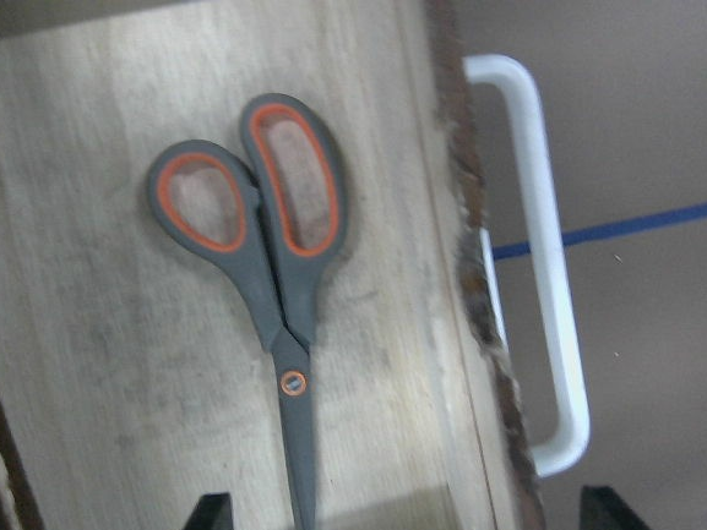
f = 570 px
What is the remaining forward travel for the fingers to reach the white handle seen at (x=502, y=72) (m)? The along-axis distance from the fingertips to the white handle seen at (x=502, y=72) works out to 0.061 m.
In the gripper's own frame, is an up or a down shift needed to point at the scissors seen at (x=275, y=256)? In gripper coordinates, pointing straight at the scissors seen at (x=275, y=256) requires the gripper to move up.
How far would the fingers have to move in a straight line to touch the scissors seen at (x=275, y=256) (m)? The straight-line distance between the gripper tips and the scissors seen at (x=275, y=256) is 0.116 m.
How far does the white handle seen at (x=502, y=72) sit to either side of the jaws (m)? The lateral offset of the white handle seen at (x=502, y=72) from the gripper fingertips is 0.039 m right.
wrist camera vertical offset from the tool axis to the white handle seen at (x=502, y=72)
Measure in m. In the tool frame, the up-or-down offset from the tool line to the white handle seen at (x=502, y=72) is 0.134 m up.
